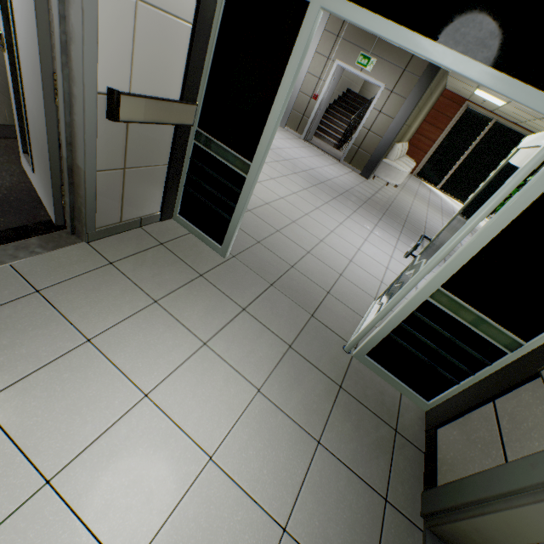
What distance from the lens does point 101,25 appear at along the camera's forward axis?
1.44 m

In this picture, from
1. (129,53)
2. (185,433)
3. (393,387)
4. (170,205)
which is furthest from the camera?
(170,205)

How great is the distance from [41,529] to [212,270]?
1839 mm

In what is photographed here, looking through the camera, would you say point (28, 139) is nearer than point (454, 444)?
No

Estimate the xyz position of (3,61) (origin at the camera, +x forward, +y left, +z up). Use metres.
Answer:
(3.11, 3.07, 2.40)

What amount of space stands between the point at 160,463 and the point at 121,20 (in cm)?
237

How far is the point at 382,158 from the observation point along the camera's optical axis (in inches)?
309

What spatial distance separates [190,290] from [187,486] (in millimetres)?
1326

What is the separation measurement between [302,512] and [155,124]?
2647mm

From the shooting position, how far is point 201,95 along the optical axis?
218 cm

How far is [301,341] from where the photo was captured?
235 cm

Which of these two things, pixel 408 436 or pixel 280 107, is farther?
pixel 408 436

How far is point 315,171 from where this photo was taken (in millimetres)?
6570

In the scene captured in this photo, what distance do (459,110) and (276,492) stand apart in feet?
48.1

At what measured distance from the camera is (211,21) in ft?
6.25

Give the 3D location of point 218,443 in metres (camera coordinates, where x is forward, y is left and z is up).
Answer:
(1.53, 0.30, -0.96)

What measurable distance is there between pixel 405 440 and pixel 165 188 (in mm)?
2906

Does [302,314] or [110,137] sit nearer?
[110,137]

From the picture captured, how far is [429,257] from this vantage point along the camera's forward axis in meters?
2.12

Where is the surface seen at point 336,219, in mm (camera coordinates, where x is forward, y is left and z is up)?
(4762, -1123, 915)

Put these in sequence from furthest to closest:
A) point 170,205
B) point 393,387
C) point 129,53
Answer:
point 170,205 → point 393,387 → point 129,53

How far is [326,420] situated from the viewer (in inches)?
74.7

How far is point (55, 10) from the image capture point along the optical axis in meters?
1.38
